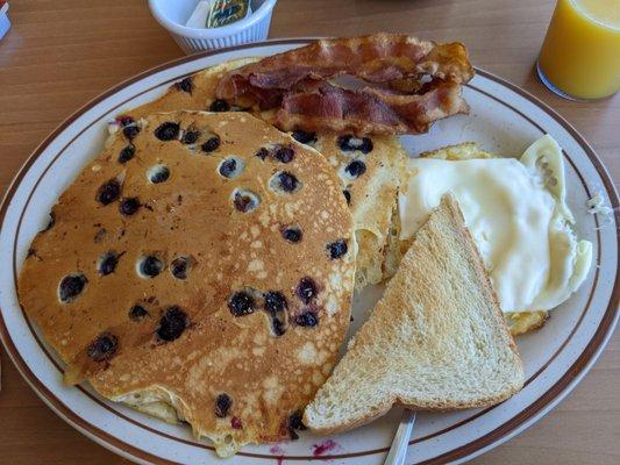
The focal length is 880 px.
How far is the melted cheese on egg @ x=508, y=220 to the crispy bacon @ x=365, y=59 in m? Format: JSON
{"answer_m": 0.126}
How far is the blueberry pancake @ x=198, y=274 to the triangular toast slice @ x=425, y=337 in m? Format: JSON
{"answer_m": 0.120}
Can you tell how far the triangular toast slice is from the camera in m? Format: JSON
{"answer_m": 0.446}
